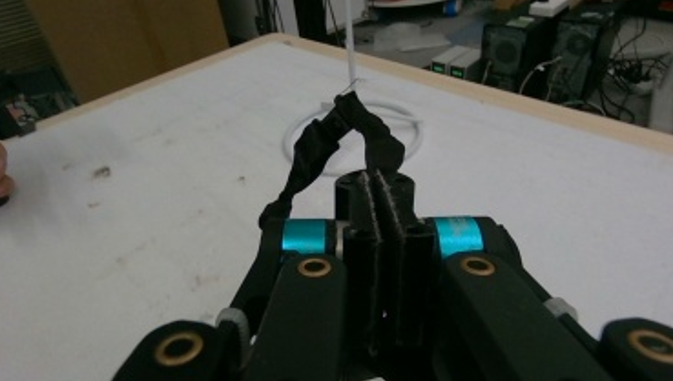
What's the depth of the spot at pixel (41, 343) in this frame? Approximately 9.6 inches.
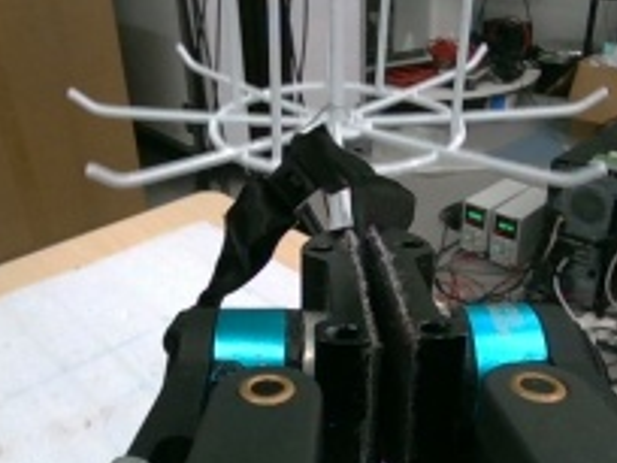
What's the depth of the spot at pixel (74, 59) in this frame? Approximately 75.1 inches.
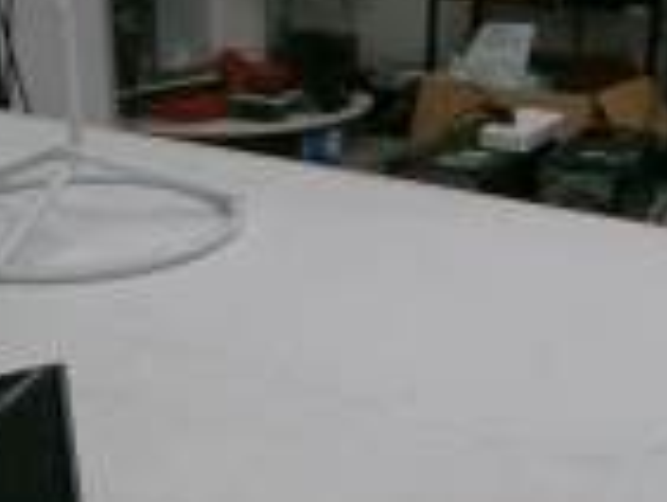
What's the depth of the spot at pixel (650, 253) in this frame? Approximately 15.8 inches.
